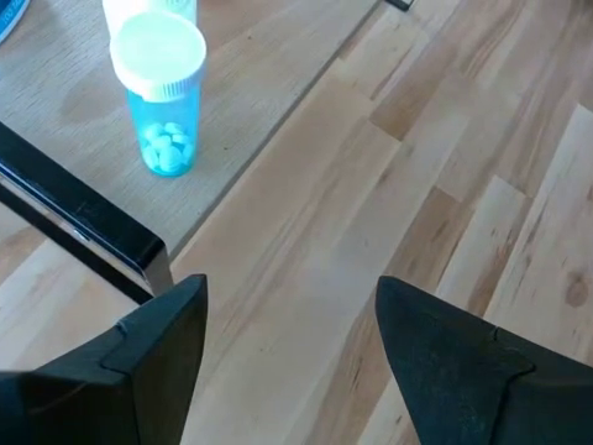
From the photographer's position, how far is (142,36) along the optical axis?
10.7 cm

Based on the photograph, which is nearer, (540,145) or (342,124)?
(342,124)

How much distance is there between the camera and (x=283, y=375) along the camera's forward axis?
28.4 centimetres

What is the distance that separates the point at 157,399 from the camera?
65mm

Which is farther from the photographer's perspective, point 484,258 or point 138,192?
point 484,258

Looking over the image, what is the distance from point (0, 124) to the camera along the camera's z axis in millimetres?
118

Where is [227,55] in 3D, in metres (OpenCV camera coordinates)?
(-0.033, -0.079, 0.188)

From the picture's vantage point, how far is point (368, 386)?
0.967ft

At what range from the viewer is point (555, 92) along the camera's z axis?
0.45 metres

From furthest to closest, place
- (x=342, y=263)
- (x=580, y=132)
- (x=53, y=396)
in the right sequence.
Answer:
(x=580, y=132)
(x=342, y=263)
(x=53, y=396)

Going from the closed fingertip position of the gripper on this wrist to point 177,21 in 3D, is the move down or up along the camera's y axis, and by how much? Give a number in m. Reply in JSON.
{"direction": "up", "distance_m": 0.078}

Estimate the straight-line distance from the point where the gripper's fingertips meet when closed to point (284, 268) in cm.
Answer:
20.2

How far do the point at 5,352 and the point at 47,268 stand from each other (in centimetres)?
6.0

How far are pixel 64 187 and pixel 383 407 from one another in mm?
264

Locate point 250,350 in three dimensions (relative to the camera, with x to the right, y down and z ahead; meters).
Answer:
(-0.034, 0.092, 0.284)

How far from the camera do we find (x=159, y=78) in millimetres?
105

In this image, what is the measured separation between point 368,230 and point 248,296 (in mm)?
115

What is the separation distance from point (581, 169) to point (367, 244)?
0.24m

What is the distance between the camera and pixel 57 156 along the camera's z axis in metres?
0.15

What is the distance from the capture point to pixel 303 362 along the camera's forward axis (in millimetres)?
290

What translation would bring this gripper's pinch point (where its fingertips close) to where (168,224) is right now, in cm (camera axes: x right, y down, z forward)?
(-5.1, -1.9, 4.3)

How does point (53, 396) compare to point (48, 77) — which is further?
point (48, 77)

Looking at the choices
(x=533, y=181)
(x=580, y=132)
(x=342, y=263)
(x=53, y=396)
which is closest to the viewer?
(x=53, y=396)

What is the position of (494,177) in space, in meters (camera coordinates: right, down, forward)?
(0.183, -0.042, 0.388)

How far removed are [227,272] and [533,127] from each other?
340 mm

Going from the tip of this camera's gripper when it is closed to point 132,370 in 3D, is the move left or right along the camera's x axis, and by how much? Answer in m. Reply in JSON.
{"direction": "left", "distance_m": 0.025}

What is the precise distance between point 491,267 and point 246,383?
22.6 centimetres
